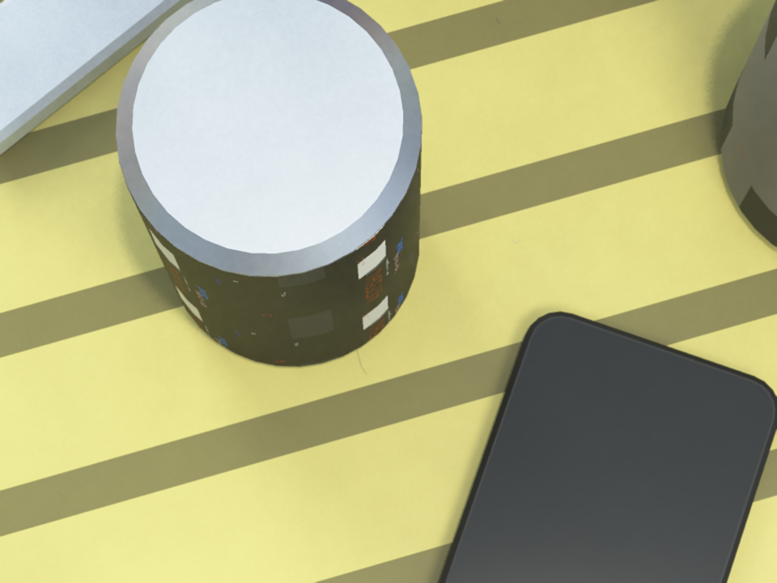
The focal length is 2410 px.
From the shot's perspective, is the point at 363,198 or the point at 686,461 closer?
the point at 363,198

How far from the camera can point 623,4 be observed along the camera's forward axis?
647 millimetres

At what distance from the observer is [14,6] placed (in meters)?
0.636

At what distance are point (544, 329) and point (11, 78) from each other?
15.4cm

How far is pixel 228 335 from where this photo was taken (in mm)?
598

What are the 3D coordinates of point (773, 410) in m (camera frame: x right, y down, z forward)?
(0.098, 0.030, 0.617)

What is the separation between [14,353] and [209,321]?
0.210ft

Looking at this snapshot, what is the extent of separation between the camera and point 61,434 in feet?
2.051

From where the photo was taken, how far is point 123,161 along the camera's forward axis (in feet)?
1.696

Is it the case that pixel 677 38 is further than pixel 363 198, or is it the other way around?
pixel 677 38

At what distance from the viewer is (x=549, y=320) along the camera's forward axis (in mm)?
622

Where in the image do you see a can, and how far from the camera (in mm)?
[277, 172], 513 mm

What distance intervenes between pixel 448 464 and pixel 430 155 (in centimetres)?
8.3

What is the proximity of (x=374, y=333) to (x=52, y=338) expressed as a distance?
0.279ft

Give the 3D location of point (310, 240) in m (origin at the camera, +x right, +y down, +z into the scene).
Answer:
(-0.017, -0.011, 0.510)

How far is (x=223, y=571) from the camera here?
618 millimetres

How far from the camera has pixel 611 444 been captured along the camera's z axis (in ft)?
2.019
